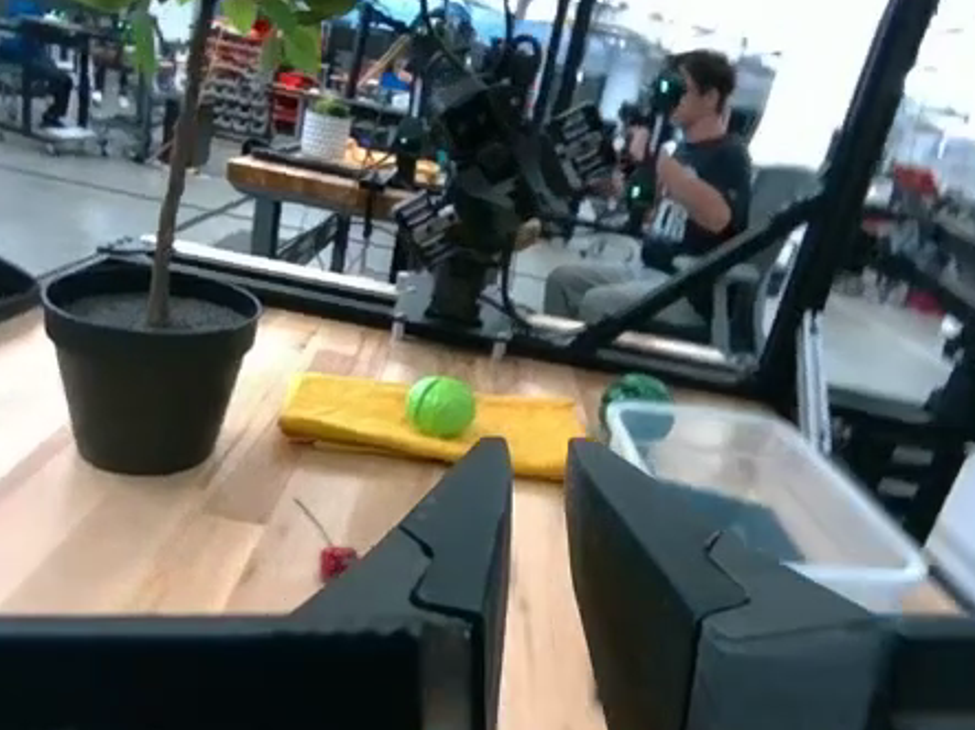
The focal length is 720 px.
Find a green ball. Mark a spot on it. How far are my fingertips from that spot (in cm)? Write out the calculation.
Where the fingertips would meet: at (551, 476), depth: about 11.0 cm
Green ball: at (439, 399), depth: about 53.4 cm
Forward = object depth - fingertip depth = 53.4 - 11.0 = 42.4 cm
Right of the fingertips: about -4.4 cm
Down from the fingertips: about 1.6 cm
Total distance = sqrt(forward^2 + right^2 + down^2) = sqrt(42.4^2 + (-4.4)^2 + 1.6^2) = 42.7 cm
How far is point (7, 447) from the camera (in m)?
0.420
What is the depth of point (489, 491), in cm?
8.5
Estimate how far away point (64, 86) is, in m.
4.444
